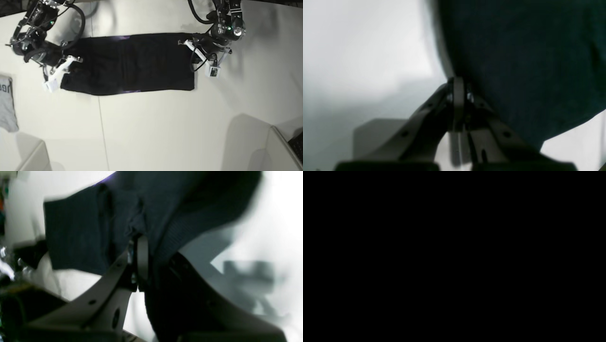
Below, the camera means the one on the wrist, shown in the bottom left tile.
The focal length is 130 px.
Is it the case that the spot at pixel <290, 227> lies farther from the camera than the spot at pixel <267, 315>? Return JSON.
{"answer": false}
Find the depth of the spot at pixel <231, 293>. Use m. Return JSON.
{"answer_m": 0.167}
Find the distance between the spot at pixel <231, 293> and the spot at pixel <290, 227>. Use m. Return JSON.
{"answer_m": 0.095}
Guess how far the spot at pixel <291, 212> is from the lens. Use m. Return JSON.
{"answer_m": 0.130}
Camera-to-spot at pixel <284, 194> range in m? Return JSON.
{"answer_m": 0.131}
